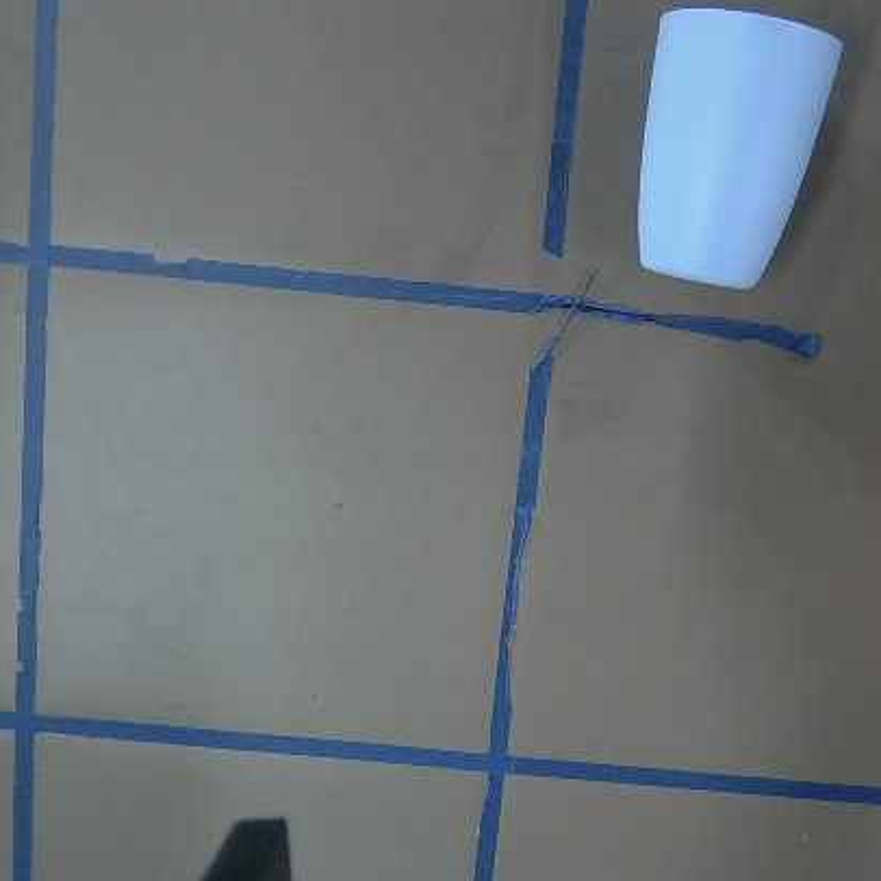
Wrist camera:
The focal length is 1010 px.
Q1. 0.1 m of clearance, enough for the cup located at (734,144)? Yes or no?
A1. yes

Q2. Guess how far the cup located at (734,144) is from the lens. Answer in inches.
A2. approximately 16.3 in

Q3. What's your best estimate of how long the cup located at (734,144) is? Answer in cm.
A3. approximately 10.9 cm

